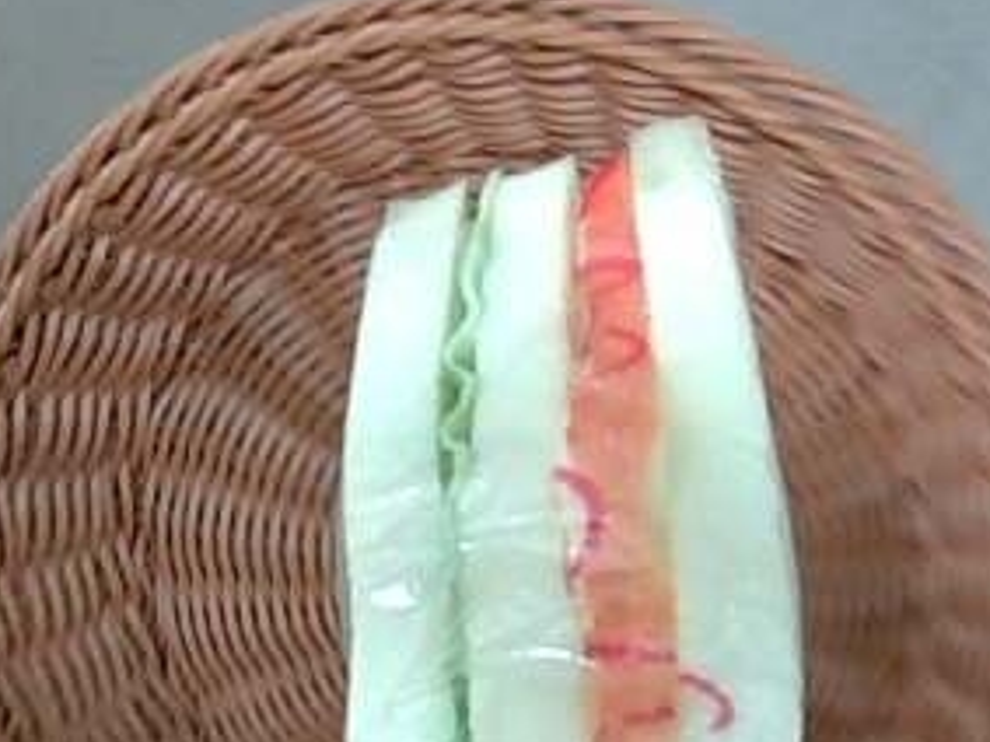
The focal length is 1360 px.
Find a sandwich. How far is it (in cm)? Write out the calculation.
Position in the image: (571, 694)
Opposite edges: (347, 730), (801, 716)
Span in the image = sqrt((801 - 347)^2 + (730 - 716)^2) = 454 px
Actual span ≈ 4.7 cm
Depth = focal length * actual span / span in the image = 1360 * 4.7 / 454 = 14.1 cm
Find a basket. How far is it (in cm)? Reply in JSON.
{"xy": [117, 558], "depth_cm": 38.1}
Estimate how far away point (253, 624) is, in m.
0.383
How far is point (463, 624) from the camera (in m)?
0.141
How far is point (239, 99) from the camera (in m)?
0.316
